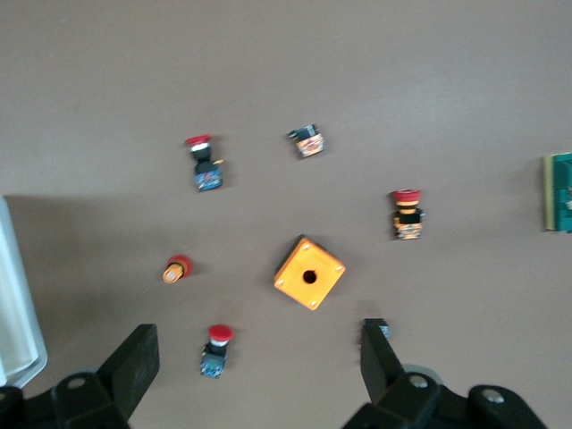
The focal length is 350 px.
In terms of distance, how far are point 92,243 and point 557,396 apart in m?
0.839

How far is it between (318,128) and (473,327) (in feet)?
1.398

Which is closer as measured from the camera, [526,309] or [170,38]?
[170,38]

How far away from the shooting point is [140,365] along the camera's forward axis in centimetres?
13.2

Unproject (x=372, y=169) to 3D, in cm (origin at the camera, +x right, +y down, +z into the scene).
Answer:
(13.0, -7.6, 53.8)

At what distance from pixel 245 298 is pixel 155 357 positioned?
422 mm

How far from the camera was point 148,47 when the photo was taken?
0.499 m

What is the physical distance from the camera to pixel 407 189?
0.544m

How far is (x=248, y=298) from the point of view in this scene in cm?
56.5

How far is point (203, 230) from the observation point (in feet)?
1.787

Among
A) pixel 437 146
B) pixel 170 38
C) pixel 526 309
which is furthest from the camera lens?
pixel 526 309

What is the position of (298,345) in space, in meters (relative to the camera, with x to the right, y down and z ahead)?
(0.016, 0.214, 0.582)

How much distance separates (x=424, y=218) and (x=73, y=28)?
0.595m

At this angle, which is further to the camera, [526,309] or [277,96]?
[526,309]

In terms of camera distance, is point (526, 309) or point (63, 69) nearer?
point (63, 69)

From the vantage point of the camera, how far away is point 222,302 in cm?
56.5

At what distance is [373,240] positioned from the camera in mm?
557

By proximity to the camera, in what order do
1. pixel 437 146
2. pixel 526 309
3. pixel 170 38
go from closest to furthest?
pixel 170 38 < pixel 437 146 < pixel 526 309

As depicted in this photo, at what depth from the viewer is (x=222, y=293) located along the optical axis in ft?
1.846

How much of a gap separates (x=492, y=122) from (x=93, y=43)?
60.8 cm

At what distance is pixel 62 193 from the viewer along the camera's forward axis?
1.733 ft

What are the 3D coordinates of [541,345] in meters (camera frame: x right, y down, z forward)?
(0.440, 0.221, 0.598)

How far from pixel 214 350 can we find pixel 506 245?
50.4 cm
